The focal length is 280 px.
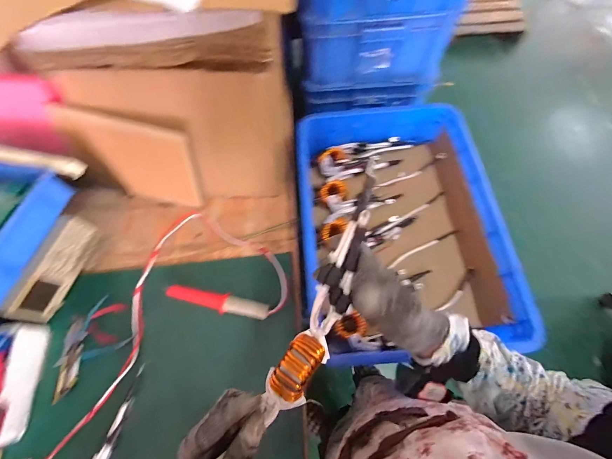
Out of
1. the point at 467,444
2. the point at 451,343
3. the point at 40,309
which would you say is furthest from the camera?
the point at 40,309

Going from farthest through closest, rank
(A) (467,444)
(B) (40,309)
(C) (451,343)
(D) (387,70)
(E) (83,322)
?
1. (D) (387,70)
2. (E) (83,322)
3. (B) (40,309)
4. (C) (451,343)
5. (A) (467,444)

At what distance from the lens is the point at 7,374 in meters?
0.536

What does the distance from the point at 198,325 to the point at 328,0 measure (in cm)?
82.3

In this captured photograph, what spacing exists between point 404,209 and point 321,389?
0.875 m

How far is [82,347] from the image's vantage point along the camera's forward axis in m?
0.608

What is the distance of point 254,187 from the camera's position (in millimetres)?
760

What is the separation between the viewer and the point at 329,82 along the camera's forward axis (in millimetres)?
804

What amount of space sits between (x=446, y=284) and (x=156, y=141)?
754 mm

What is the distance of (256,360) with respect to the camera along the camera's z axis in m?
0.662

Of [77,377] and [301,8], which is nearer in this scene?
[77,377]

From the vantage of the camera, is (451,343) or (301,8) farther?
(301,8)

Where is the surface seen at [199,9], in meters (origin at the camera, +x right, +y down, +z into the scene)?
(-0.138, -0.285, 0.362)

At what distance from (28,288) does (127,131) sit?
371 mm

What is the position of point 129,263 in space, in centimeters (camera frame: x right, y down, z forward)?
(-42.4, 8.1, 67.1)

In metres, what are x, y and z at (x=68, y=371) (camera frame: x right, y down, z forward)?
(-0.497, 0.297, 0.586)

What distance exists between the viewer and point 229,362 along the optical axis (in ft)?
2.196

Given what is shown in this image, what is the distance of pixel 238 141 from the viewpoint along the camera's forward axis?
68.0 cm

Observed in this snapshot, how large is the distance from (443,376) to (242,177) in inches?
24.20

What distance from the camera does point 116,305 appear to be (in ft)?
2.129

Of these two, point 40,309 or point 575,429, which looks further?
point 40,309

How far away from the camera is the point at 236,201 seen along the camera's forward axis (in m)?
0.770

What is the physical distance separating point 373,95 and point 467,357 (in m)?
0.795
